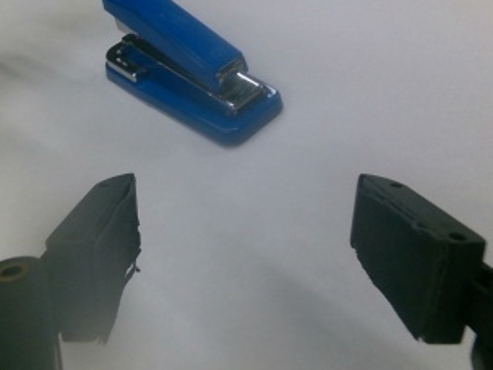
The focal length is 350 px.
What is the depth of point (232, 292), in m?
0.14
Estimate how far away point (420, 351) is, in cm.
12.2
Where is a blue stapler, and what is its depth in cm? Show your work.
Location: (174, 64)
Opposite edges: (153, 103), (207, 28)
Apparent span = sqrt((207 - 153)**2 + (103 - 28)**2) = 92 px
Real span ~ 5.6 cm
Depth = focal length * real span / apparent span = 350 * 5.6 / 92 = 21.3 cm
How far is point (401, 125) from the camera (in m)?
0.19
